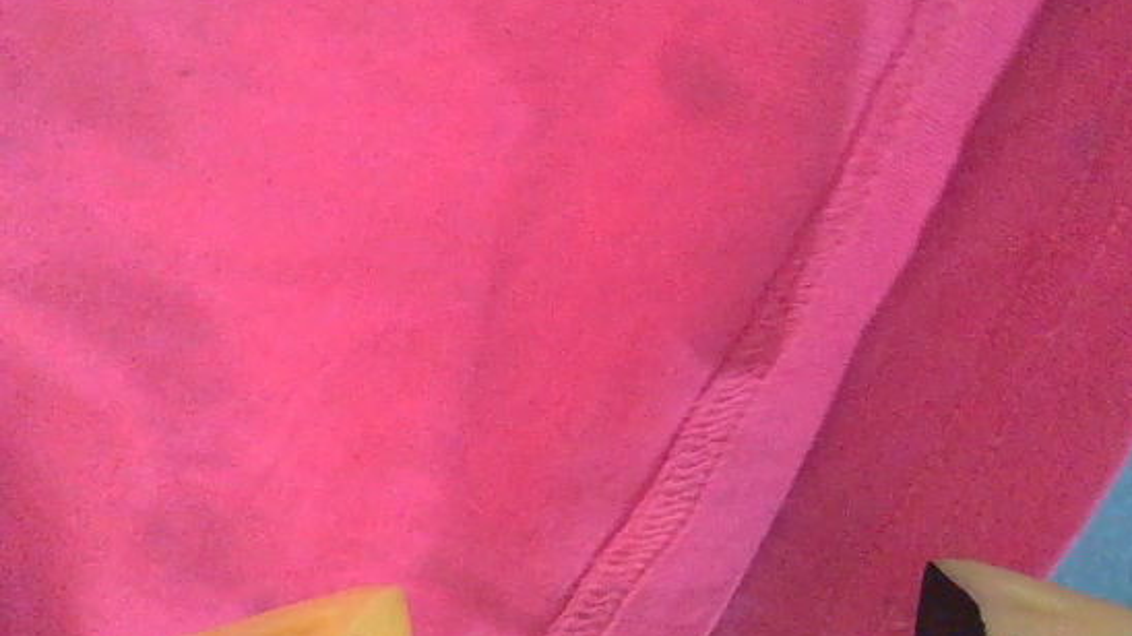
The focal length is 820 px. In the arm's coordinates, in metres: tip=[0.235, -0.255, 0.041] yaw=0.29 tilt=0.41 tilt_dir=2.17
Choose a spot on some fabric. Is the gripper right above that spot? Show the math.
Fabric: at (480, 176)
Where the gripper would land: (688, 523)
Offset right in the image ≈ -0.030 m
Offset up in the image ≈ 0.052 m
Image right, in the arm's axes = (cos(yaw), sin(yaw)) = (cos(0.29), sin(0.29)) = (0.958, 0.286)
Image up, in the arm's axes = (-sin(yaw), cos(yaw)) = (-0.286, 0.958)
Move = offset right × image right + offset up × image up = -0.030 × (0.958, 0.286) + 0.052 × (-0.286, 0.958) = (-0.044, 0.041) m
Goal = tip + move = (0.235, -0.255) + (-0.044, 0.041) = (0.191, -0.214) m
Length of the move = √((-0.044)² + 0.041²) = 0.060 m
Lined up (within 0.02 m)? 0.060 ≥ 0.02, so no
